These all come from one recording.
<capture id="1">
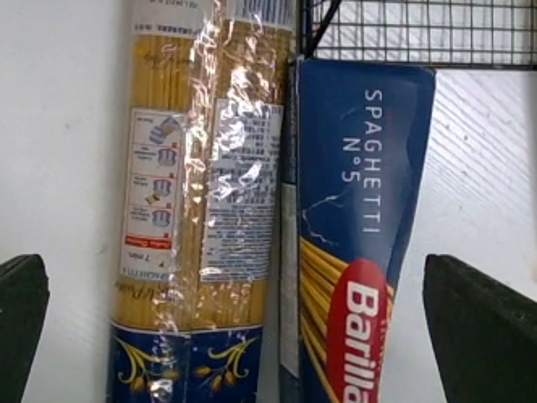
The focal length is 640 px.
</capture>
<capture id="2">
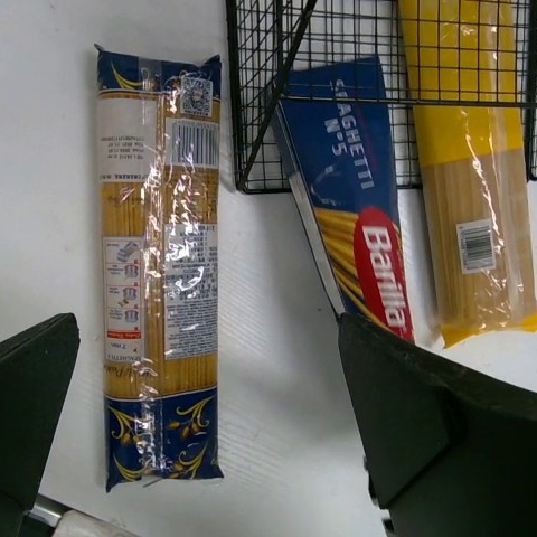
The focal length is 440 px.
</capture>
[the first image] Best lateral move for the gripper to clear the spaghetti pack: left.
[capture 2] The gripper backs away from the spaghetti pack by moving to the right.
